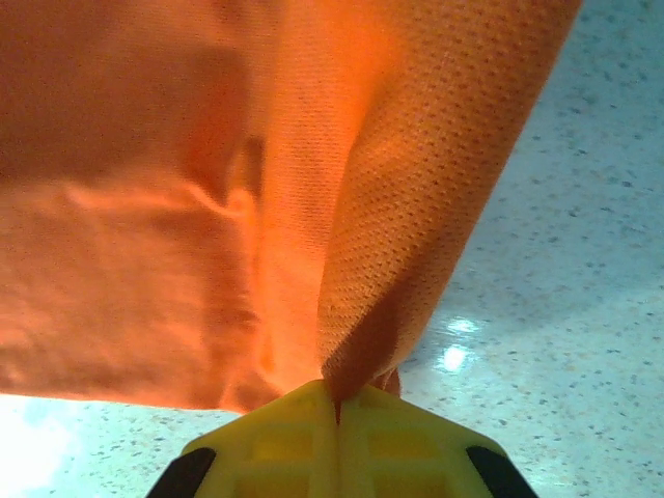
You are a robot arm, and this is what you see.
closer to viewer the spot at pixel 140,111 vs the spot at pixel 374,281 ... The spot at pixel 374,281
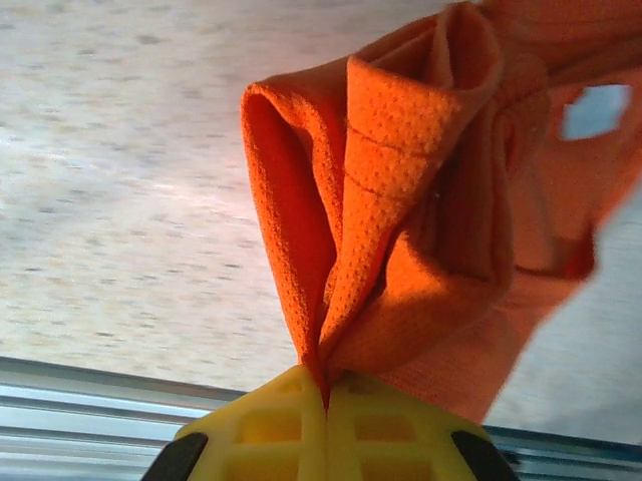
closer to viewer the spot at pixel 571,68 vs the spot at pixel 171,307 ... The spot at pixel 571,68
